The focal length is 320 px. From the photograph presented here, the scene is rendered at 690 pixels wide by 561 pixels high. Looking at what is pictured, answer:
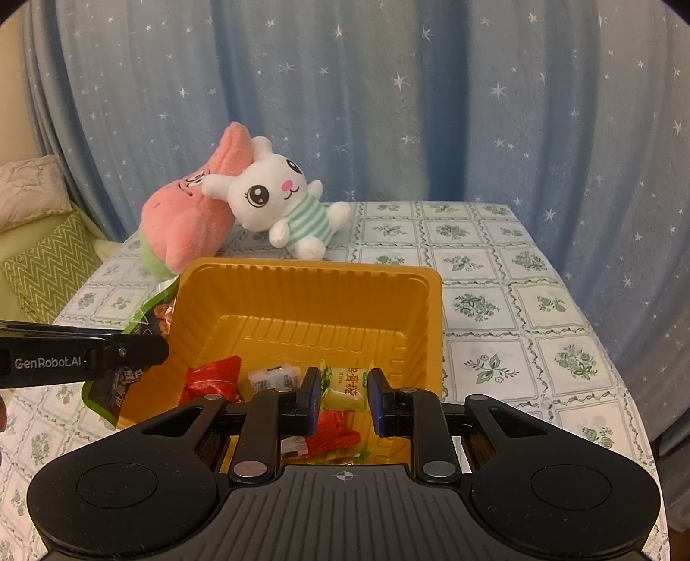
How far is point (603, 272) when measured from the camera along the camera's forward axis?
21.84 inches

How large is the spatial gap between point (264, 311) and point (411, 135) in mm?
368

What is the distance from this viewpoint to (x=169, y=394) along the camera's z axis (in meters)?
0.274

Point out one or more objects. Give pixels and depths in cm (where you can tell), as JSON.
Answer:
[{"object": "orange tray", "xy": [302, 276], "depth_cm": 31.3}, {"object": "green-patterned tablecloth", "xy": [496, 302], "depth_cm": 34.4}, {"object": "small white-wrapped snack", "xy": [272, 378], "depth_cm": 27.0}, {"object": "small yellow-green candy", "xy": [345, 389]}, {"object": "blue starred curtain", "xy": [388, 108], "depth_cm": 46.7}]

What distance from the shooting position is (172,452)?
5.7cm

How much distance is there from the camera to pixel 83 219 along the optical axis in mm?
943

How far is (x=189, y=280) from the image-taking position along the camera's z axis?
0.322 m

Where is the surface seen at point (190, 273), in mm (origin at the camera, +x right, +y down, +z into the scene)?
(-167, -27, 324)

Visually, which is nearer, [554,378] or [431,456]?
[431,456]

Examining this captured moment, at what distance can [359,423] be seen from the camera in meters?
0.252

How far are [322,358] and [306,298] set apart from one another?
6.3 cm

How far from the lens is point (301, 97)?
0.560 meters

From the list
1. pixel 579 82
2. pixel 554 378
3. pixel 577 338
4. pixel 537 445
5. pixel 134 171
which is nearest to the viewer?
pixel 537 445

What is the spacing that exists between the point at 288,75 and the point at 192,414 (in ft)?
2.164

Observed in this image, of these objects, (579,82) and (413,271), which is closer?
(413,271)

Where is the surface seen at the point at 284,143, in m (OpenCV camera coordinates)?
(-0.128, -0.332, 0.629)

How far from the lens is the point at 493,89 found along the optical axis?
43.8cm

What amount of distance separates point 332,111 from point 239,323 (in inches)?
18.67
